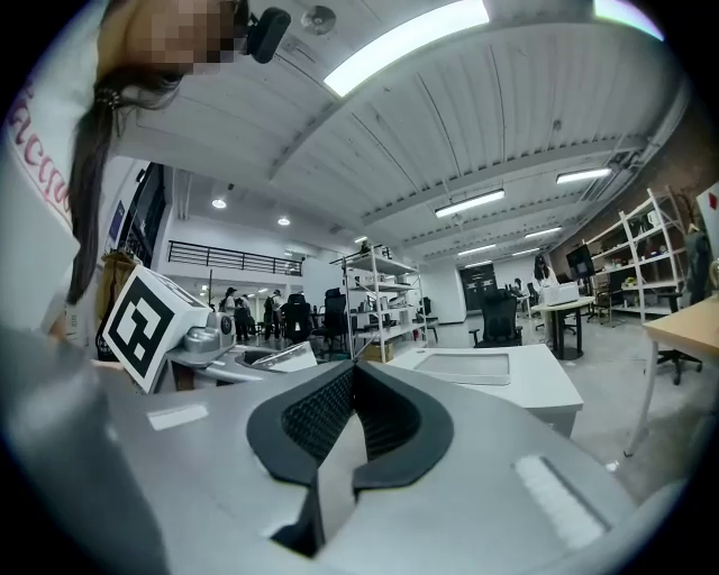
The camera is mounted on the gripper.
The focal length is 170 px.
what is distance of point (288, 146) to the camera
It's about 1.13 m away.
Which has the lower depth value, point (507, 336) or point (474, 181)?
Point (507, 336) sits closer.
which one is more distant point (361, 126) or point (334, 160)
That's point (334, 160).
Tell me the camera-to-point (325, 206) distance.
The camera is 1.96 m from point (325, 206).
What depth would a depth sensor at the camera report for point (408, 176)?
I'd say 1.66 m.
